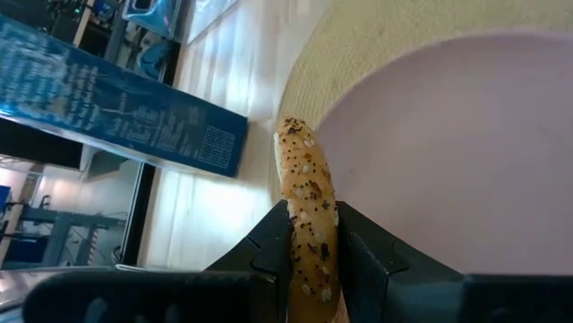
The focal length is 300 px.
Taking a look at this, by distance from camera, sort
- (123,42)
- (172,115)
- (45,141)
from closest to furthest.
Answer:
1. (172,115)
2. (123,42)
3. (45,141)

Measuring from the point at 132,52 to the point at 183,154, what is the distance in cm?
416.6

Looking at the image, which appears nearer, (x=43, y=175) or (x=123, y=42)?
(x=123, y=42)

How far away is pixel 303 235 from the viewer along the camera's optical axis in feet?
0.279

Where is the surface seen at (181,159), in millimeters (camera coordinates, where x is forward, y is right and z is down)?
(278, -99, -2)

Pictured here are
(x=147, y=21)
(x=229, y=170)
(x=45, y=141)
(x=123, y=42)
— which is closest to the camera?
(x=229, y=170)

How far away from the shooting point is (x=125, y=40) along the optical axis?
12.054ft

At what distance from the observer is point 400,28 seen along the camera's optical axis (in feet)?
0.749

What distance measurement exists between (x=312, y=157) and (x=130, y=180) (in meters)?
3.698

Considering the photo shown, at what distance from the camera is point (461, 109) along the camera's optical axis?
0.537 ft

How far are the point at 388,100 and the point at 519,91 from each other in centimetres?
7.2

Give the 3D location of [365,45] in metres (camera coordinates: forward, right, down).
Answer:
(0.248, 0.067, -0.099)

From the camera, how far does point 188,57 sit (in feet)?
1.775

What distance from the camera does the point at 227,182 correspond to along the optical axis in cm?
33.6

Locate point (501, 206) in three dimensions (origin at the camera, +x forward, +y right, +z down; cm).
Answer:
(14.3, 10.7, 2.2)

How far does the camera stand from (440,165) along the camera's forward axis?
166mm

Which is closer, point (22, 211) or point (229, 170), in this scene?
point (229, 170)

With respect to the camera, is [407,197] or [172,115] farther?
[172,115]

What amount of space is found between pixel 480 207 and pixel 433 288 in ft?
0.430

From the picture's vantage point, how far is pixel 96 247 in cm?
304.1

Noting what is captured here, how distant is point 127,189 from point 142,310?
12.195ft

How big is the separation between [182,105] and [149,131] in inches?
1.62

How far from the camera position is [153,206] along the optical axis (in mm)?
461
